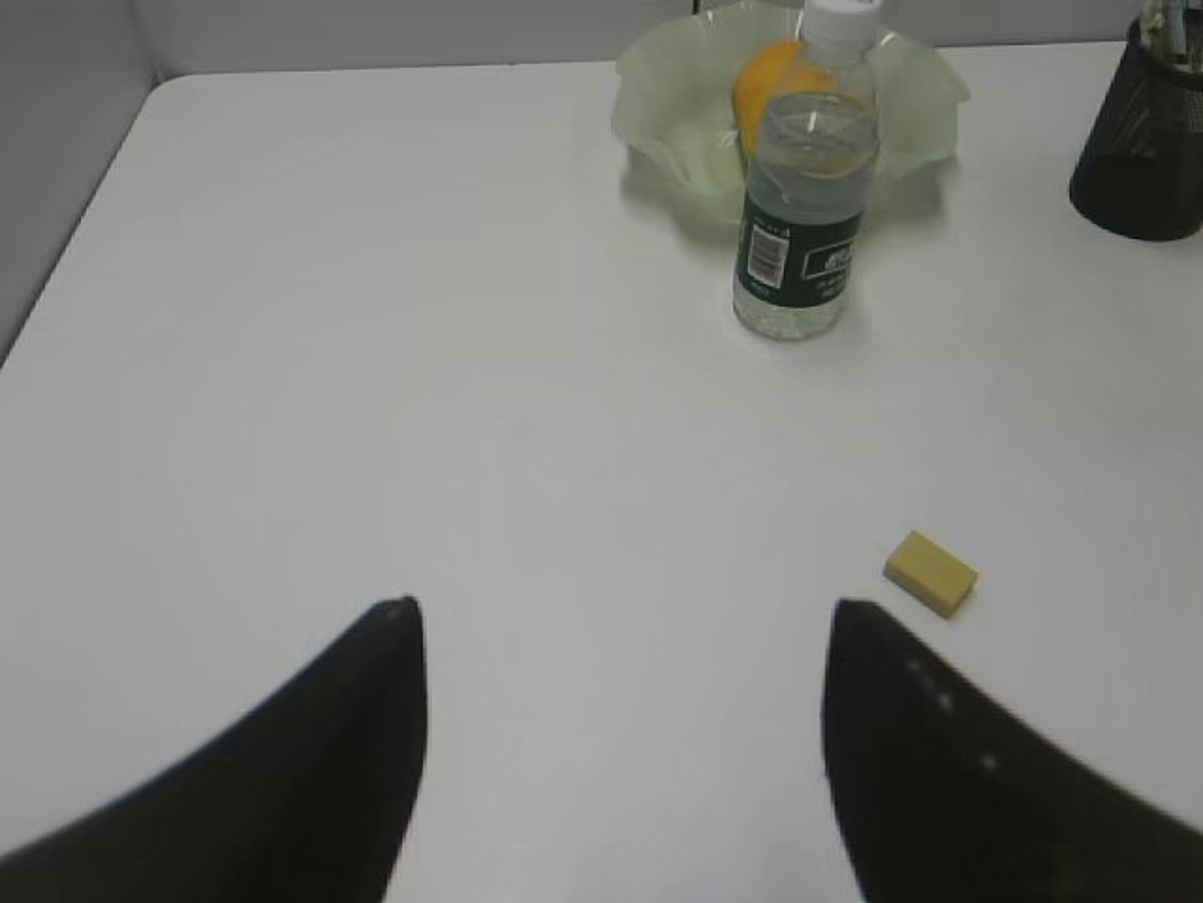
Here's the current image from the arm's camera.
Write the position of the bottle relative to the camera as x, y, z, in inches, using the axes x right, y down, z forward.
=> (3.7, -4.5, 16.2)
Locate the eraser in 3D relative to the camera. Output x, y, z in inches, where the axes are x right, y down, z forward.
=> (5.2, 2.4, 15.0)
